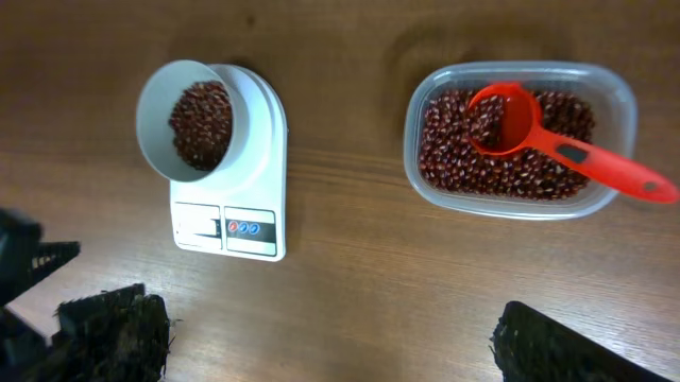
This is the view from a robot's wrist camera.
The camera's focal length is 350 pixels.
- quick q: the red scoop @ (510, 121) under 40 cm from the cam? Yes or no?
= Yes
- Compare the depth of the bowl @ (159, 111) and pixel (56, 141). Which is farther?
= pixel (56, 141)
- How far off is pixel (38, 218) from whoever took this picture, in cm? A rough figure will do.
= 54
- What depth does the camera see pixel (377, 353) at, in cm? A rough figure will do.
= 39
- From the camera, how far is pixel (611, 298), in cm? A rough figure will do.
= 32
- Determine whether pixel (349, 280) is located at a distance greater than 20 cm from the camera. Yes or no?
= Yes
- Estimate the distance from the camera to pixel (396, 191). Use cm. A rough figure will do.
= 37
- What's the distance from my viewpoint to pixel (328, 144), in cm? A rough figure will do.
= 39
